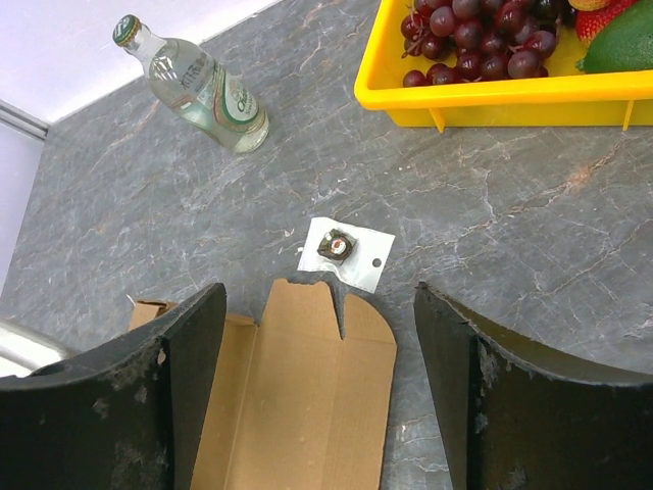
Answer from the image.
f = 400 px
The axial distance from the jaws to the small plastic bag located at 345,247 is 0.136 m.
With the gripper as reference, the small plastic bag located at 345,247 sits to the right.
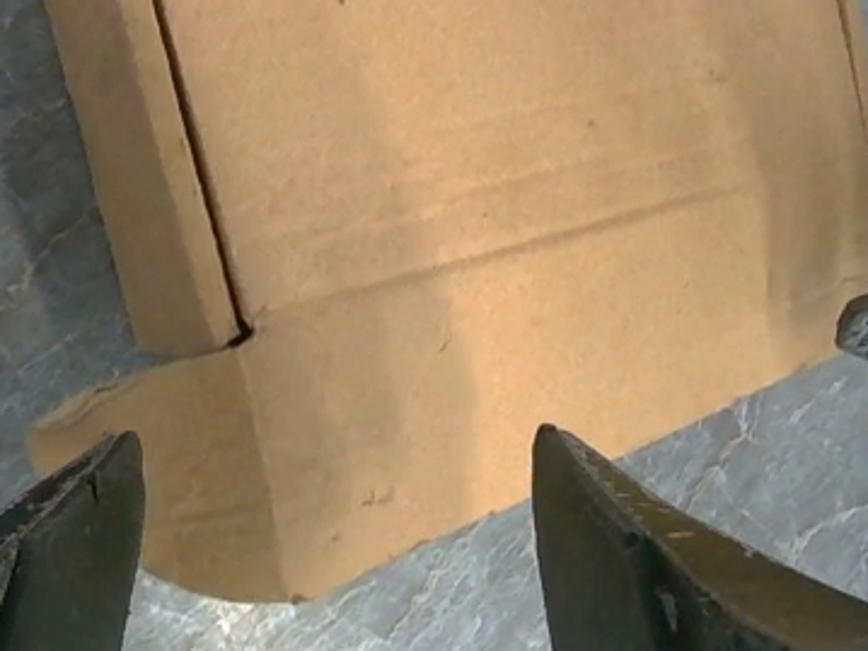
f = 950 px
The axial distance from the jaws to the box located at 479,165 is 0.058 m.
With the gripper as reference, the box located at 479,165 sits to the right.
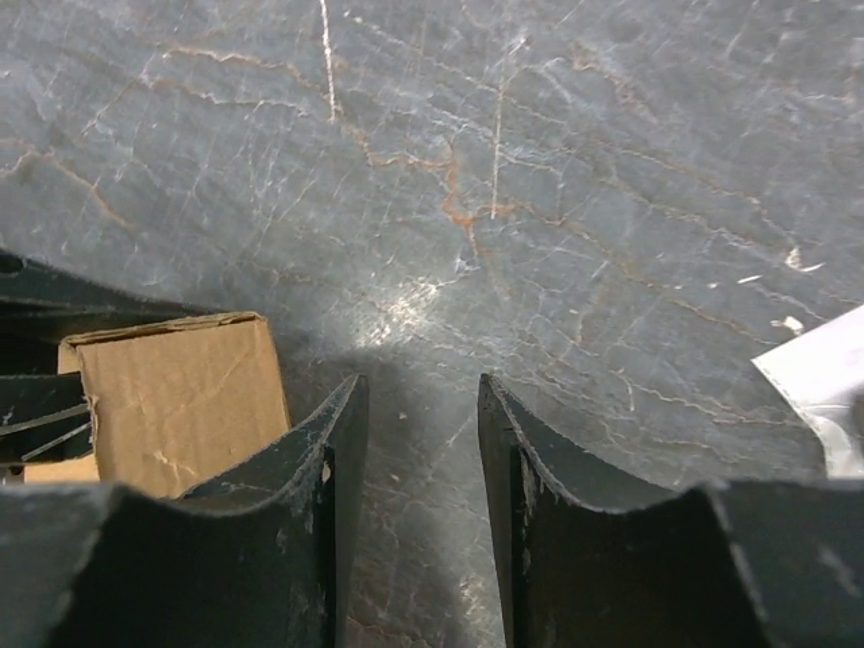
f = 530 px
The axial distance from the jaws to the white paper scrap located at 817,392 is 0.019 m.
With the gripper as reference, the white paper scrap located at 817,392 sits to the right.
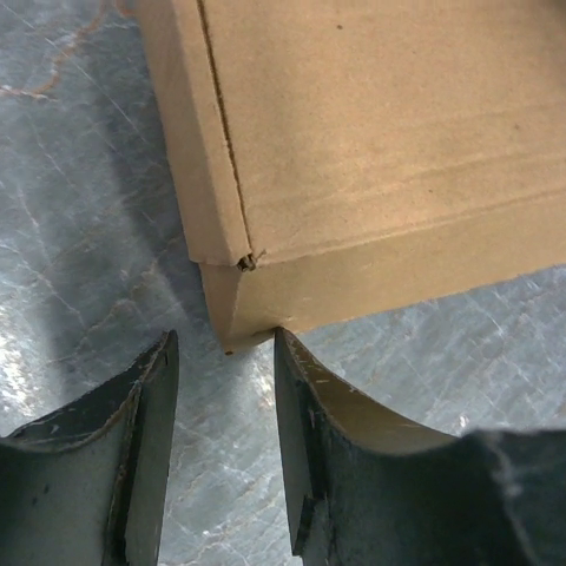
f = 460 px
The axial distance from the jaws to the box located at 401,130 is 0.021 m.
With the gripper as reference, the box located at 401,130 sits to the right.
